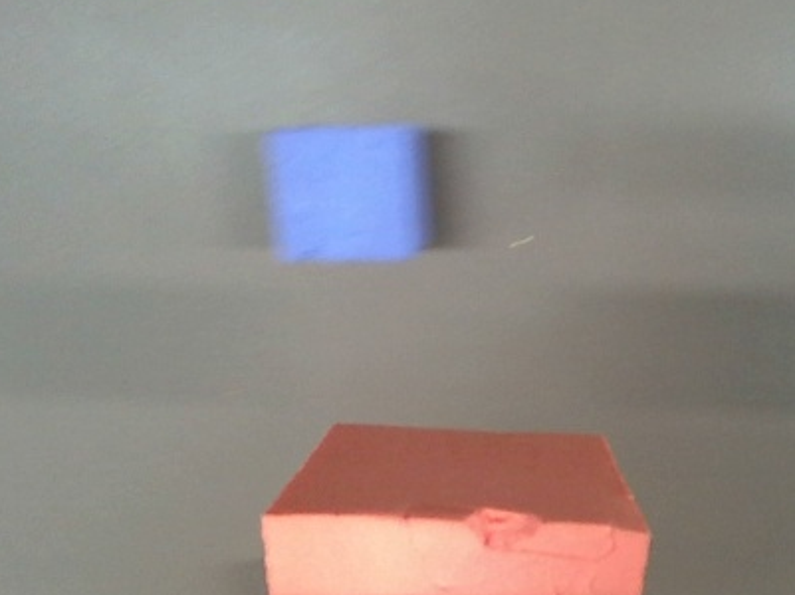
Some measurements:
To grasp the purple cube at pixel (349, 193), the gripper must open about 0.06m.
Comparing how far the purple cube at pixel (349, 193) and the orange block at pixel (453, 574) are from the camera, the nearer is the orange block.
